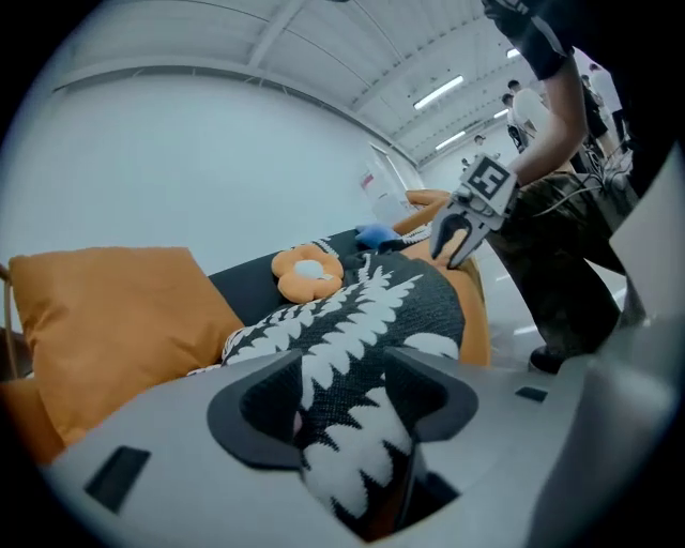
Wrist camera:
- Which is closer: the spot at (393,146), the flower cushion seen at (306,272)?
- the flower cushion seen at (306,272)
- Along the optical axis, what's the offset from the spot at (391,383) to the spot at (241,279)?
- 44.9 centimeters
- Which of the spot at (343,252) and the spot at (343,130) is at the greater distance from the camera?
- the spot at (343,130)
